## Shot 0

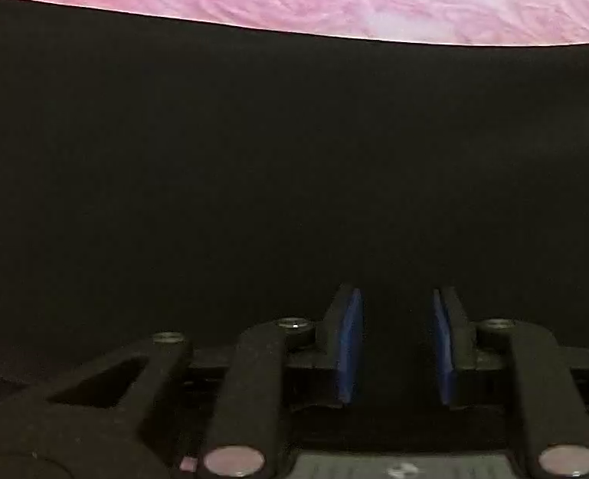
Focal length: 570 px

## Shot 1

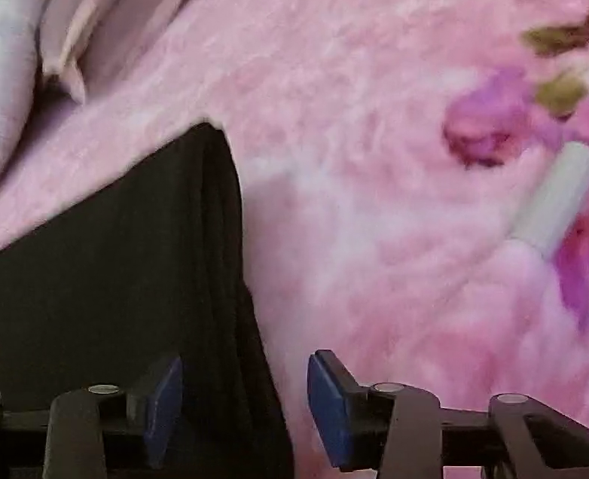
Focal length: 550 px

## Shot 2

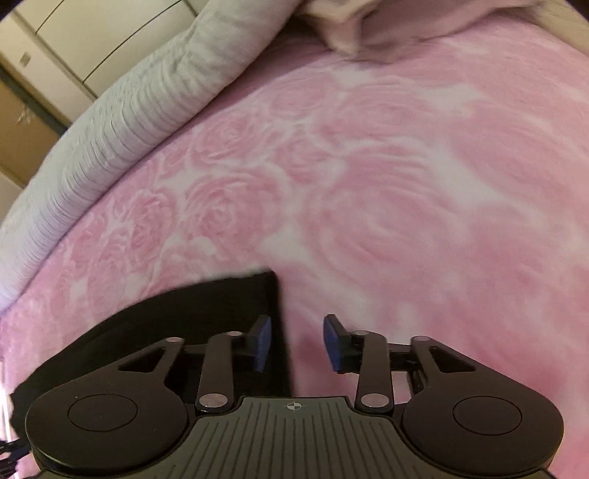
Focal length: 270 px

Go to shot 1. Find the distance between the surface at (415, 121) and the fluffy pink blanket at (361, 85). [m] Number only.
0.070
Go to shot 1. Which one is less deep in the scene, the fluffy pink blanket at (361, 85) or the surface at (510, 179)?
surface at (510, 179)
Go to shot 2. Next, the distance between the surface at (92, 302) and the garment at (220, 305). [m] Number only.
0.284
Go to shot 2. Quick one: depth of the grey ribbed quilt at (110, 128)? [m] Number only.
0.358
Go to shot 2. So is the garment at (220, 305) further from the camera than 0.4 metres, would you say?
nope
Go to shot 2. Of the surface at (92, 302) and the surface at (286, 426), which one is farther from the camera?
surface at (92, 302)
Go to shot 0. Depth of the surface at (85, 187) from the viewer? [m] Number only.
0.176
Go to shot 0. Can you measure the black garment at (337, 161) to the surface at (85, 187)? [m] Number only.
0.090
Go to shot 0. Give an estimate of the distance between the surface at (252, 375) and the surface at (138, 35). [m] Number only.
0.185
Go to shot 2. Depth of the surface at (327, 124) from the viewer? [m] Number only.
0.255
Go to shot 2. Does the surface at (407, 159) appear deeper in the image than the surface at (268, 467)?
yep
